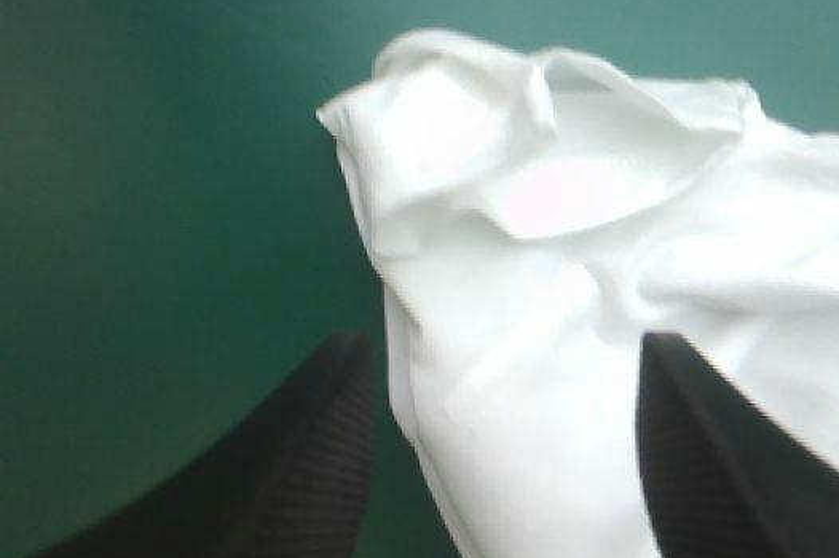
* **the creased white T-shirt at x=559, y=208 along-axis offset from the fingertips:** 4.3 inches
* **the creased white T-shirt at x=559, y=208 L/R of the fingertips:** right
